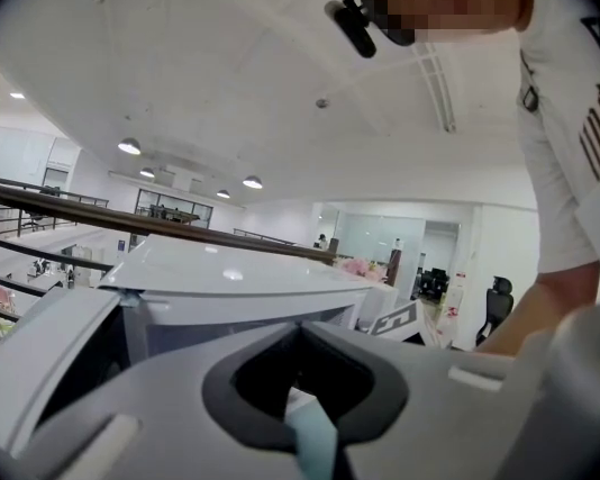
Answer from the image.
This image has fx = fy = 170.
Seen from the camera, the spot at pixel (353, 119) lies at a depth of 286cm.
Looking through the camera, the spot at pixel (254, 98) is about 268cm away.
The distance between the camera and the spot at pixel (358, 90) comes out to 210cm.
